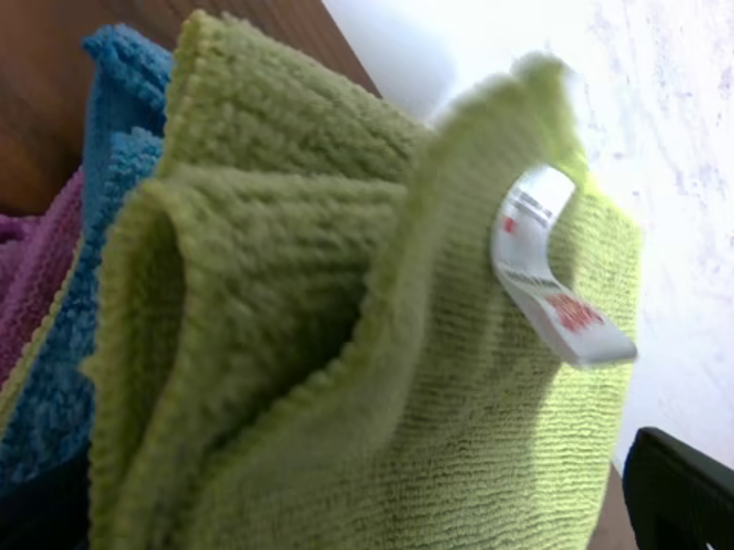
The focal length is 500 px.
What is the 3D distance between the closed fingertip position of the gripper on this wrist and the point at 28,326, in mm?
86

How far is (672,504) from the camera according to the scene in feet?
0.25

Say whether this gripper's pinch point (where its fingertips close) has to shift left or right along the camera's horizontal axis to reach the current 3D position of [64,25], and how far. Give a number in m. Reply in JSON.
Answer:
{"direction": "left", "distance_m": 0.085}

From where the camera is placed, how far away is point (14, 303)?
0.12 metres

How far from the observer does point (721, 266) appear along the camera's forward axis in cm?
29.0

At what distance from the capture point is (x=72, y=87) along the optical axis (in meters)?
0.14

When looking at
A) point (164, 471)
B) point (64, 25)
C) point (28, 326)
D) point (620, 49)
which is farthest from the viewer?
point (620, 49)

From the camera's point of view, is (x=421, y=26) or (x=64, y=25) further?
(x=421, y=26)

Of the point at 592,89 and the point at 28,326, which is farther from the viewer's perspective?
the point at 592,89

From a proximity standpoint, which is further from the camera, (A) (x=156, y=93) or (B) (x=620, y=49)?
(B) (x=620, y=49)

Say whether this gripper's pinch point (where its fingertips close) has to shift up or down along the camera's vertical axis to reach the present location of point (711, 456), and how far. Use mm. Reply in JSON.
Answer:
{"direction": "down", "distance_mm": 153}

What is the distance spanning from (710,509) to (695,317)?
1.051 feet

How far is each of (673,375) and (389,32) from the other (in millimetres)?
354

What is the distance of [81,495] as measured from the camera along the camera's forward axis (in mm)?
72

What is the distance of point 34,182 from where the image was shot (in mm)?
133

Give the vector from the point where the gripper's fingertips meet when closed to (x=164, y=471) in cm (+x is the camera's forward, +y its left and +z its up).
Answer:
(-3.9, 2.7, 1.2)

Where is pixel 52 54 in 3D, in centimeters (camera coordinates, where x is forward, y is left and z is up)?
(13.5, 8.3, 5.9)

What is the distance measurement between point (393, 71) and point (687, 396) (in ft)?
1.24

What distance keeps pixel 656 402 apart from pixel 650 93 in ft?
1.06

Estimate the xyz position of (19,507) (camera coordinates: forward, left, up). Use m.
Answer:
(0.064, 0.044, -0.029)

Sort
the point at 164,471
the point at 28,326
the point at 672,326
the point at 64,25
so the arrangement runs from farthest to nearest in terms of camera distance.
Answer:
the point at 672,326, the point at 64,25, the point at 28,326, the point at 164,471

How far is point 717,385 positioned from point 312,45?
1.332 ft

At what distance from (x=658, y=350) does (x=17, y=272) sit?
16.03 inches

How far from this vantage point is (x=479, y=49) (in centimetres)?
22.9

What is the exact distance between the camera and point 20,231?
125 mm

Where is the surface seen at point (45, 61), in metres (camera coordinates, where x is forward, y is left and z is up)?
(0.134, 0.085, 0.056)

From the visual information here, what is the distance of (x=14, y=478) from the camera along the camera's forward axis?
0.10 metres
